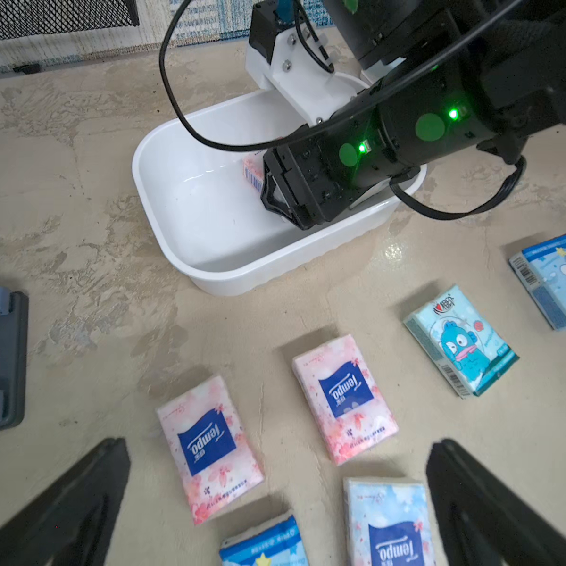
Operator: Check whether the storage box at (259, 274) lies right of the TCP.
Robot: No.
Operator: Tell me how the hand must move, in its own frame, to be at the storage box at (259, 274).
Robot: Left 0.017 m, down 0.024 m and forward 0.158 m.
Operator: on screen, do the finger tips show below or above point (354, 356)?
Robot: Below.
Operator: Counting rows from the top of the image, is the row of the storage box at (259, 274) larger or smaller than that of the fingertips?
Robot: Smaller.
